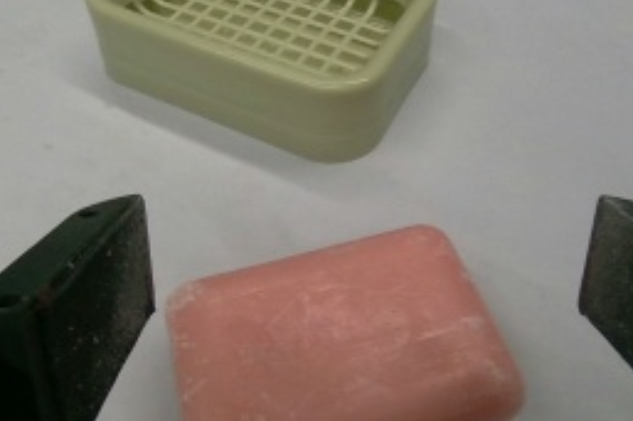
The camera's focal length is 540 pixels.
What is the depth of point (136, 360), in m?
0.149
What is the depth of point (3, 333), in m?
0.062
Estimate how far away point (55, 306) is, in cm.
6.5
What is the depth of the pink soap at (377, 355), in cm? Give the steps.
Actual size ≈ 7.6 cm
Endpoints: (181, 405), (496, 325)
Size in pixels = √((496 - 181)² + (405 - 325)²) = 325 px
Depth = focal length · actual size / size in pixels = 540 · 7.6 / 325 = 12.6 cm
